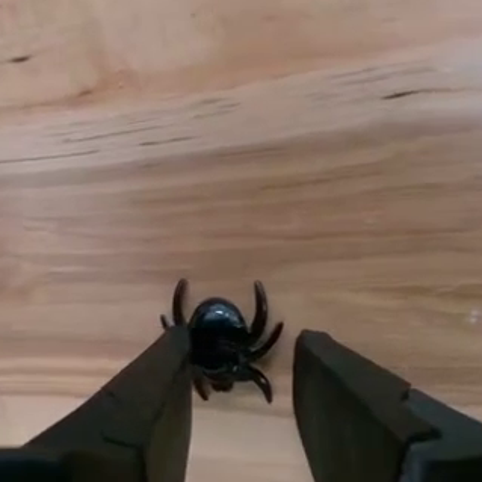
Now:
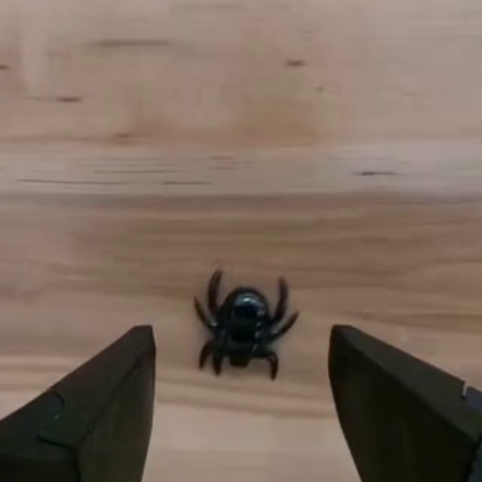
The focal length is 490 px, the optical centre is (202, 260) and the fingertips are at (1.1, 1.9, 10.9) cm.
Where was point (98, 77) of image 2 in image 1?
[48, 26]
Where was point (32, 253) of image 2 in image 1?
[16, 243]
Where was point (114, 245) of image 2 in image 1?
[99, 227]
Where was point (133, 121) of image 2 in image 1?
[96, 72]
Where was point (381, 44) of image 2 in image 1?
out of view
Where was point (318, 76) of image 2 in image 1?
out of view
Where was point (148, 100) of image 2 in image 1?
[108, 43]
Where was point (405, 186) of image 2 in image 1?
[444, 108]
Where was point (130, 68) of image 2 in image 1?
[80, 7]
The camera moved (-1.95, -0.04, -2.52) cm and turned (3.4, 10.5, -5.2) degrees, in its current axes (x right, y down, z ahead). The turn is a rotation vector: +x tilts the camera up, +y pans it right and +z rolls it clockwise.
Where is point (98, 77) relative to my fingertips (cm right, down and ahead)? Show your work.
Same point in image 1: (48, 26)
Lens distortion: small
With the camera's turn undone = (48, 26) rotated by (-3.4, -10.5, 5.2) degrees = (-29, 28)
Shift in x = -29 - 98 = -127 px
Pixels from centre = -29 - 202 = -231 px
Depth = (focal length * move right - pixels from centre * move ahead) / shift = (490 * (-1.95) - (-231) * (-2.52)) / (-127) = (-955.5 - 582.12) / (-127) = -1537.62 / (-127) = 12.1 cm
Right of the camera = (x - centre x) * depth / focal length = (98 - 202) * 12.1 / 490 = -2.6 cm
Down from the camera = (y - centre y) * depth / focal length = (77 - 260) * 12.1 / 490 = -4.5 cm
From the fingertips = (right, down, depth) - fingertips = (-2.6, -4.5, 12.1) - (1.1, 1.9, 10.9) = (-3.7, -6.4, 1.2) cm
Between the fingers? no
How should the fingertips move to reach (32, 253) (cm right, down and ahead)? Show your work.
Same point in image 1: (16, 243)
Lens distortion: small
With the camera's turn undone = (16, 243) rotated by (-3.4, -10.5, 5.2) degrees = (-94, 249)
Shift in x = -94 - 32 = -126 px
Pixels from centre = -94 - 202 = -296 px
Depth = (focal length * move right - pixels from centre * move ahead) / shift = (490 * (-1.95) - (-296) * (-2.52)) / (-126) = (-955.5 - 745.92) / (-126) = -1701.42 / (-126) = 13.5 cm
Right of the camera = (x - centre x) * depth / focal length = (32 - 202) * 13.5 / 490 = -4.7 cm
Down from the camera = (y - centre y) * depth / focal length = (253 - 260) * 13.5 / 490 = -0.2 cm
From the fingertips = (right, down, depth) - fingertips = (-4.7, -0.2, 13.5) - (1.1, 1.9, 10.9) = (-5.8, -2.1, 2.6) cm
Between the fingers? no
